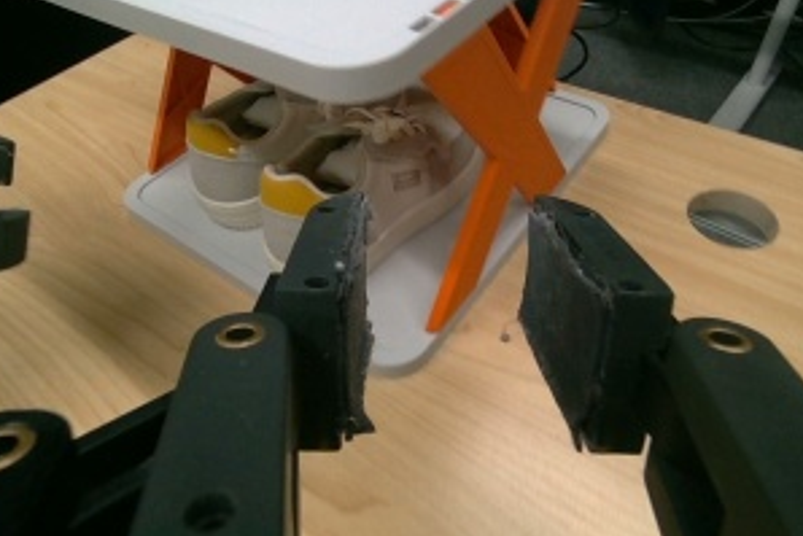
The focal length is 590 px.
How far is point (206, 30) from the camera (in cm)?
19.0
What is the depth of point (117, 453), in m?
0.064
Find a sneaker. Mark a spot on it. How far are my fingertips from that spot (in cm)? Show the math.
Where the fingertips would meet: at (446, 257), depth ≈ 11.2 cm
Sneaker: at (392, 149), depth ≈ 31.1 cm
Forward = object depth − fingertip depth = 31.1 − 11.2 = 19.9 cm
Right of the fingertips ≈ -1.3 cm
Down from the fingertips ≈ -4.5 cm
Straight-line distance = √(forward² + right² + down²) = √(19.9² + (-1.3)² + (-4.5)²) = 20.4 cm
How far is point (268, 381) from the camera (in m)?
0.062
